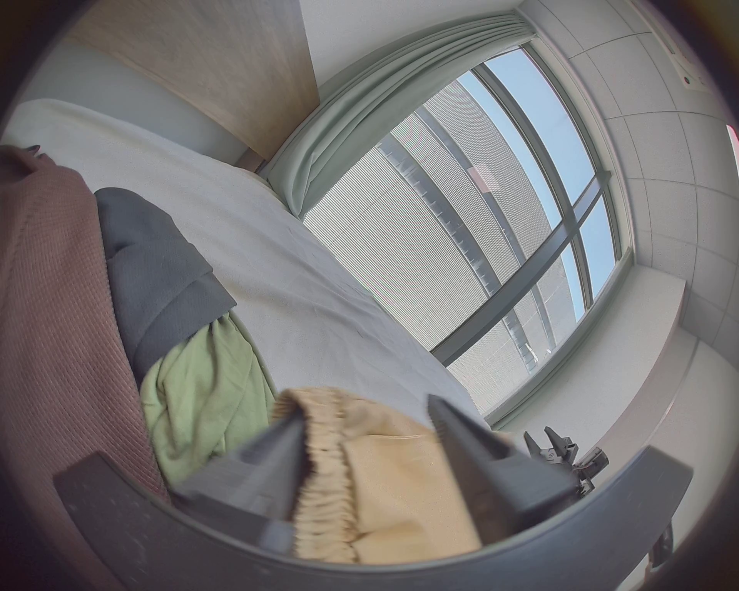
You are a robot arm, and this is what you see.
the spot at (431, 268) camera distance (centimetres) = 120.1
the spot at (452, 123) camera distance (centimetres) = 89.4
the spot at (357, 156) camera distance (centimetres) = 82.1
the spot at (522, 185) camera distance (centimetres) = 108.8
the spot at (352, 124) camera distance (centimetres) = 72.5
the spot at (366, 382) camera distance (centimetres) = 31.0
